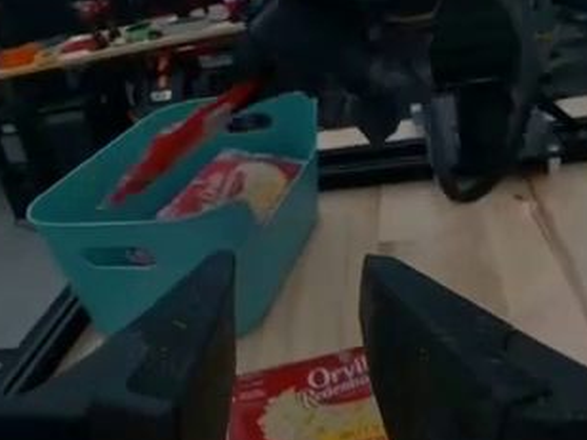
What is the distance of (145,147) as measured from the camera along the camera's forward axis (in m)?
0.586

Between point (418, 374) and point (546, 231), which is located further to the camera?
point (546, 231)

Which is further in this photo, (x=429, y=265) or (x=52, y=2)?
(x=52, y=2)

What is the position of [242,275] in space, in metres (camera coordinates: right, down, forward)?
(-0.036, 0.038, 0.439)

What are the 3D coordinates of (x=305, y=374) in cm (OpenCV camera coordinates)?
(0.7, 9.8, 40.3)

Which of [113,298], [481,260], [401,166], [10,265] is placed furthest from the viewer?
[10,265]

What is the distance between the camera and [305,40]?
1.205 feet

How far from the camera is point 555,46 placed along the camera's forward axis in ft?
11.078

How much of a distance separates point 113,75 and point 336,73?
278.0 cm

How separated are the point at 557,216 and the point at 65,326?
1.393 ft

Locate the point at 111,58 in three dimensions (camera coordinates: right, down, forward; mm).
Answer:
(-825, -734, 2707)

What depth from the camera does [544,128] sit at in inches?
25.33

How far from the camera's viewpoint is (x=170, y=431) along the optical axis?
2.28 inches

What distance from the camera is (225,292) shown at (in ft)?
0.296

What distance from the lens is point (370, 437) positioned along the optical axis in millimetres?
349

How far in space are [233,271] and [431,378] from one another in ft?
0.128

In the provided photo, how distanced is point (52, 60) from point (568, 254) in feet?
8.978

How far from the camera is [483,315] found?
83mm

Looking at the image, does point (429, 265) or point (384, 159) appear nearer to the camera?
point (429, 265)

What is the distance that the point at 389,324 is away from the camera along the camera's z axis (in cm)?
9.1

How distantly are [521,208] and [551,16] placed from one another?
3166 millimetres

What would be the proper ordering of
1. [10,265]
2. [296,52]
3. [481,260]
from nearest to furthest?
1. [296,52]
2. [481,260]
3. [10,265]

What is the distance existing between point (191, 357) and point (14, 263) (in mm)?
2728
